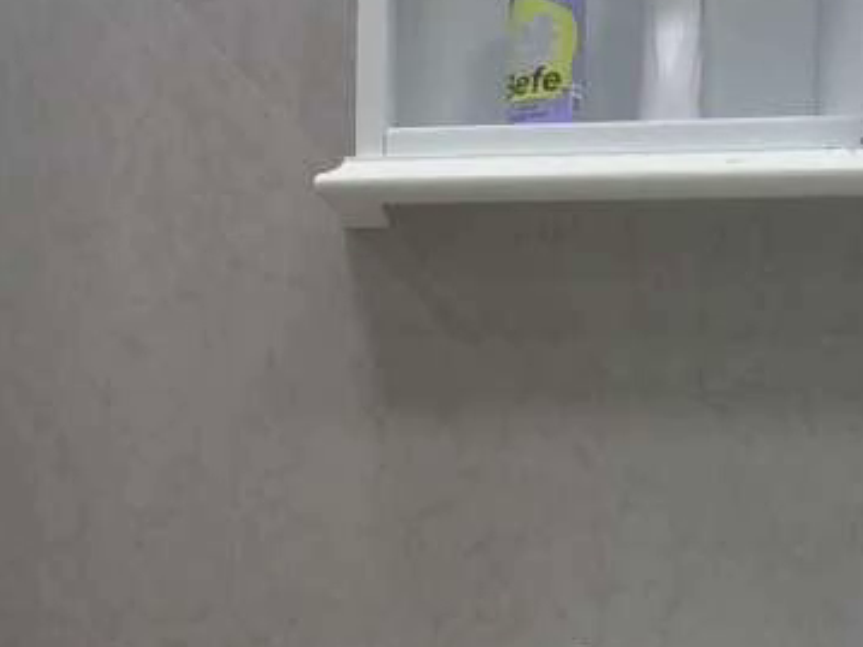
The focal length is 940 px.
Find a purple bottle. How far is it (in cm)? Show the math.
Position in the image: (546, 22)
Edges: (508, 19), (582, 22)
Span in pixels = √((582 - 508)² + (22 - 19)²) = 74 px
Real span ≈ 4.3 cm
Distance = focal length × real span / span in pixels = 940 × 4.3 / 74 = 54.6 cm
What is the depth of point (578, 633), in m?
0.64
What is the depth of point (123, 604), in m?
0.70
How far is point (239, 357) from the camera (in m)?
0.67
